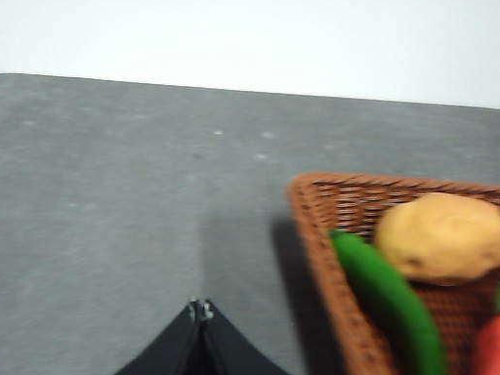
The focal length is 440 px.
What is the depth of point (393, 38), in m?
0.689
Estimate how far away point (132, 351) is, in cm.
26.8
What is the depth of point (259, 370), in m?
0.089
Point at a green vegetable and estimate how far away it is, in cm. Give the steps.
Position in the image: (387, 297)
Edge pixels: (375, 323), (418, 297)
Size in the image = √((418 - 375)² + (323 - 297)²) = 50 px
Physical size ≈ 3.1 cm
Depth = focal length × physical size / size in the image = 440 × 3.1 / 50 = 27.3 cm
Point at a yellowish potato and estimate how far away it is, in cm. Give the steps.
Position in the image: (439, 238)
Edge pixels: (440, 192), (440, 284)
Size in the image = 284 - 192 = 92 px
Physical size ≈ 6.4 cm
Depth = focal length × physical size / size in the image = 440 × 6.4 / 92 = 30.6 cm
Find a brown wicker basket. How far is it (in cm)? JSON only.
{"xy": [328, 200], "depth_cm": 35.2}
